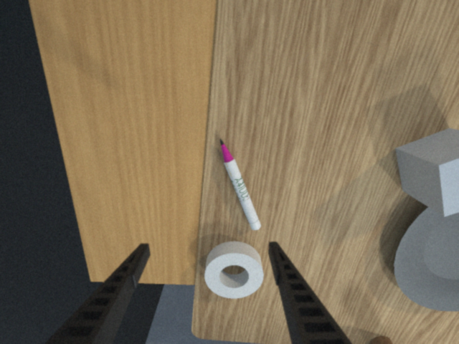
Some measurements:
Operator: How close are the fingertips to the block, distance-wise? Answer in a sentence.
Robot: It measures 18.2 cm.
Operator: How close are the fingertips to the roll of tape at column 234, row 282, distance-wise? Answer in a sentence.
Robot: It measures 15.7 cm.
Operator: How close are the fingertips to the spot at column 182, row 130, distance-wise? Answer in a sentence.
Robot: It measures 12.0 cm.
Operator: How close are the fingertips to the pen, distance-wise? Answer in a sentence.
Robot: It measures 9.7 cm.
Operator: How close are the fingertips to the spot at column 206, row 209, distance-wise? Answer in a sentence.
Robot: It measures 11.2 cm.
Operator: How close are the fingertips to the spot at column 168, row 270, distance-wise? Answer in a sentence.
Robot: It measures 17.1 cm.
